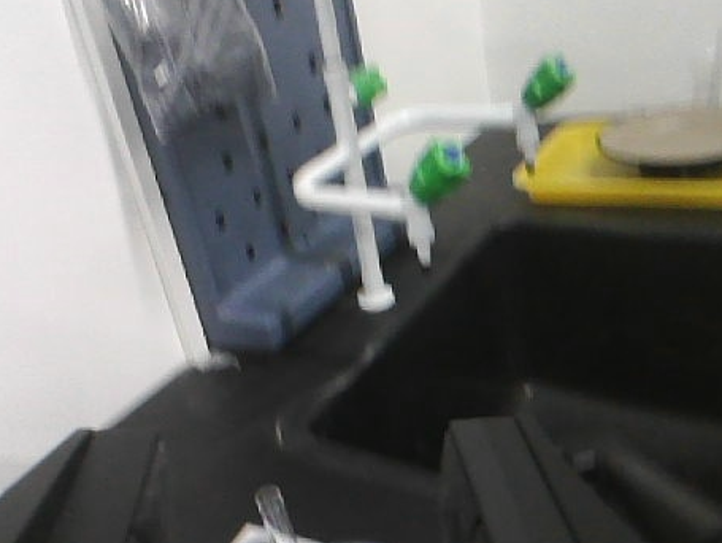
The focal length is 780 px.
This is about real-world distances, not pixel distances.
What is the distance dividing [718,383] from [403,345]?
395mm

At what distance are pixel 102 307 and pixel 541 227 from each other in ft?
1.899

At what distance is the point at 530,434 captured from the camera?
11.0 centimetres

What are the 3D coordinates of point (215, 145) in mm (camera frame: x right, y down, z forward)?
(-167, -145, 880)

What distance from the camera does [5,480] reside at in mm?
728

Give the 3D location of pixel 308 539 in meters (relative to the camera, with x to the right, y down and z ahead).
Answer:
(-0.042, 0.216, 0.625)

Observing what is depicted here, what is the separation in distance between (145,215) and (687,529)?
666 mm

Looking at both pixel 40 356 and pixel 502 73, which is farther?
pixel 502 73

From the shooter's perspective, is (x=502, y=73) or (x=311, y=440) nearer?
(x=311, y=440)

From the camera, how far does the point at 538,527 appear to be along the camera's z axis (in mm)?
91

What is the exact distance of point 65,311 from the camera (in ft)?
2.528

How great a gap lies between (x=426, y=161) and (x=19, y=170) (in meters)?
0.378

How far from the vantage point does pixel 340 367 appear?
845 mm

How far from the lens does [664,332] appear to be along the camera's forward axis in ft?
3.289

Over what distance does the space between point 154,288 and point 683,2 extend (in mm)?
921

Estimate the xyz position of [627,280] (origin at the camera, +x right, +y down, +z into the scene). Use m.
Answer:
(0.334, 0.011, 1.009)

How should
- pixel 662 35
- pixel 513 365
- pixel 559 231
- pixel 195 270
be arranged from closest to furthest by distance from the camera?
pixel 195 270 < pixel 559 231 < pixel 513 365 < pixel 662 35

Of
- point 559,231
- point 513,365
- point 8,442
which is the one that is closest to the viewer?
point 8,442

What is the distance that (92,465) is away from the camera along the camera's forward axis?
4.10 inches

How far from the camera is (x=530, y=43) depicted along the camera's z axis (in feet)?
4.578

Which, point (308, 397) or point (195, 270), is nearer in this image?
point (308, 397)

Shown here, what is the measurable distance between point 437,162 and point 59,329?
0.409m

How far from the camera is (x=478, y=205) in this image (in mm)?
1170
